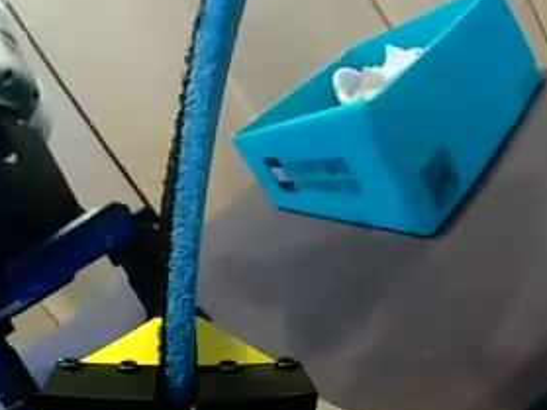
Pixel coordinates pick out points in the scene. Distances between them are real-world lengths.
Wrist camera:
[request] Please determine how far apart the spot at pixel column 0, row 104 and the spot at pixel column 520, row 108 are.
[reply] Approx. 51.3 cm.
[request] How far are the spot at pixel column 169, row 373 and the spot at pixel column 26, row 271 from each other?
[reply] Approx. 14.2 cm.
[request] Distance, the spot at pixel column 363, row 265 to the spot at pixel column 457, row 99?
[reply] Approx. 18.7 cm.
